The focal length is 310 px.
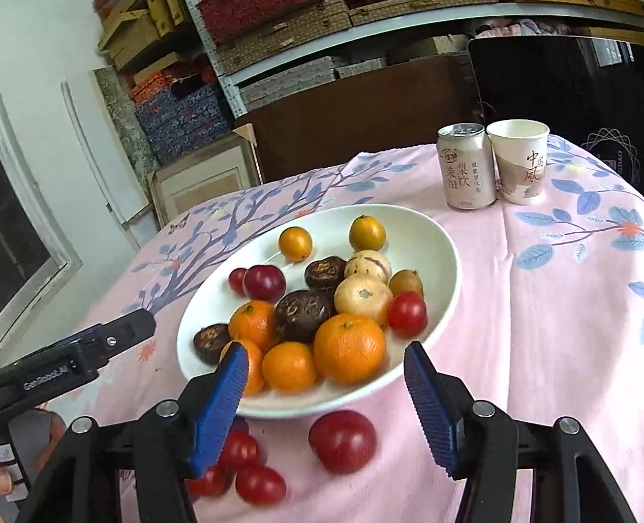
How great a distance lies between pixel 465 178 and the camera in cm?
30.4

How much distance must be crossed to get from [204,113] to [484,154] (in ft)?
4.39

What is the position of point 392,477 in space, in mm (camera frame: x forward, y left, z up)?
(143, -39, -121)

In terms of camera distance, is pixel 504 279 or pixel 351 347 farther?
pixel 504 279

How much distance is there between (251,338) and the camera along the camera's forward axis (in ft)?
0.75

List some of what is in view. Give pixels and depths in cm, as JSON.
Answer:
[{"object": "drink can", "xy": [466, 166], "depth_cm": 29.6}, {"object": "paper cup", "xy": [521, 161], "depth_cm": 26.3}, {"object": "white plate", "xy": [442, 247], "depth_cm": 24.4}]

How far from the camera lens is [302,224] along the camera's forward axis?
368 millimetres

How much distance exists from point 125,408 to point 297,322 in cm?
22.1

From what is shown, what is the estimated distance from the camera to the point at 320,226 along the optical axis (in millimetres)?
361

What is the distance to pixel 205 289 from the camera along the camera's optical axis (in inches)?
12.56

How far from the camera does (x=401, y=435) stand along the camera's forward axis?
163 millimetres

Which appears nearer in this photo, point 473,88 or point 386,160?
point 386,160

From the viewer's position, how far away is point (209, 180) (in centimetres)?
127.3

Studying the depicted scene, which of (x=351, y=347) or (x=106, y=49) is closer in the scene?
(x=351, y=347)

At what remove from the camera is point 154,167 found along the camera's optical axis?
4.834ft

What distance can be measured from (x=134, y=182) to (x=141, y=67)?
2.123 ft

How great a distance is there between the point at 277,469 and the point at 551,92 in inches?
44.18

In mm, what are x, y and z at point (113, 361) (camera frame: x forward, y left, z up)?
(324, 269, -127)
